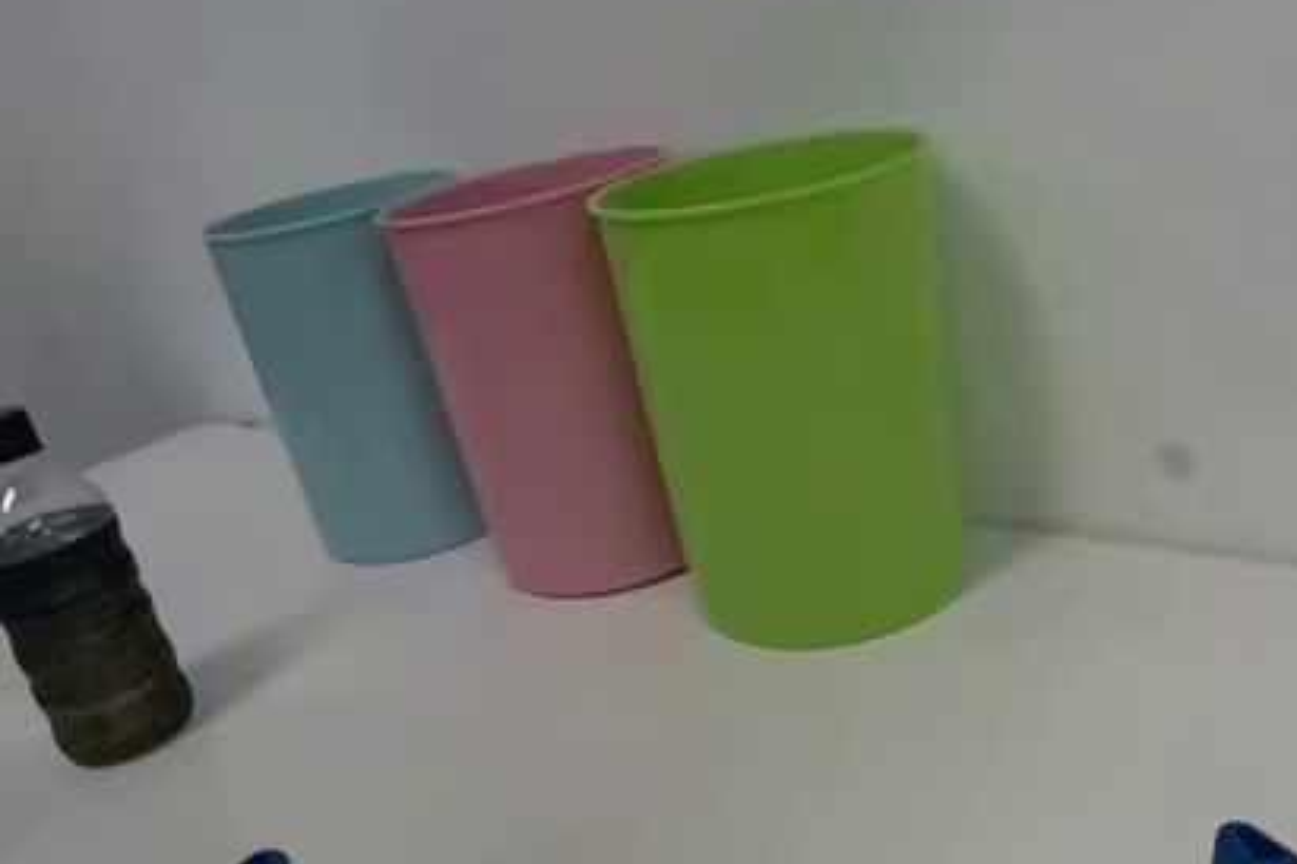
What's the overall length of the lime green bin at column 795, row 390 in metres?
about 0.255 meters
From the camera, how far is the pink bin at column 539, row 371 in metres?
about 0.623 meters
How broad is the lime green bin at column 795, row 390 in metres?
about 0.140 meters
